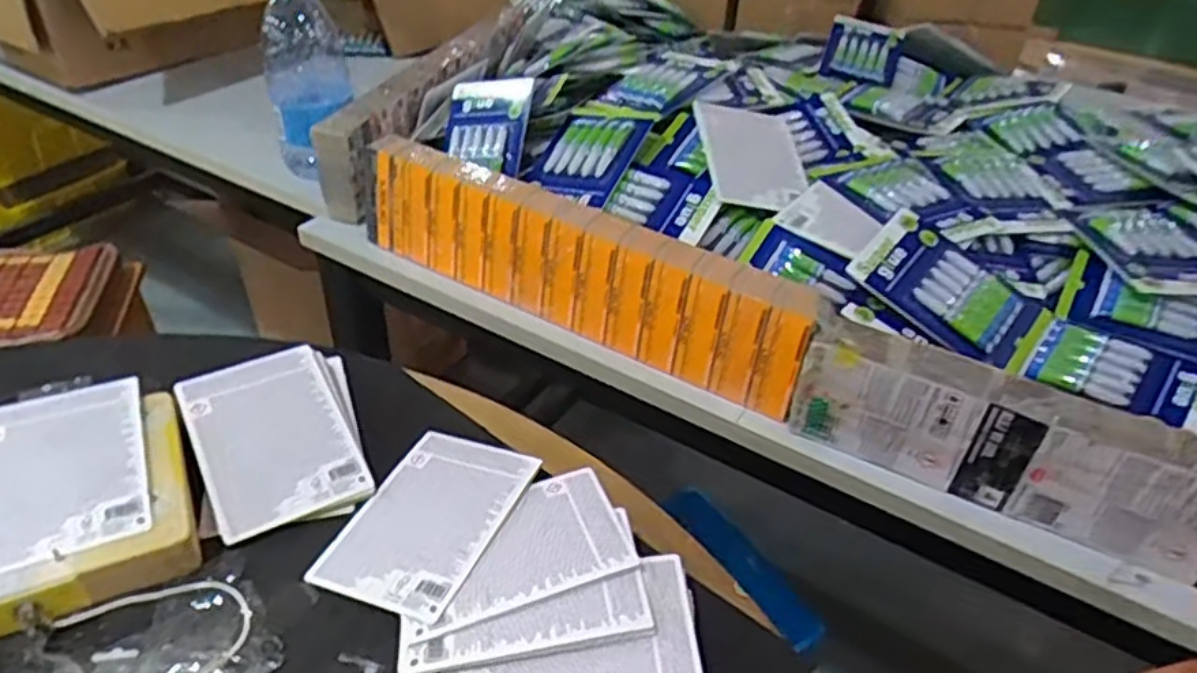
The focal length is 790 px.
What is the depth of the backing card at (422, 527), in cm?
62.3
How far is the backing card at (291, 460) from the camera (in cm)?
66.4
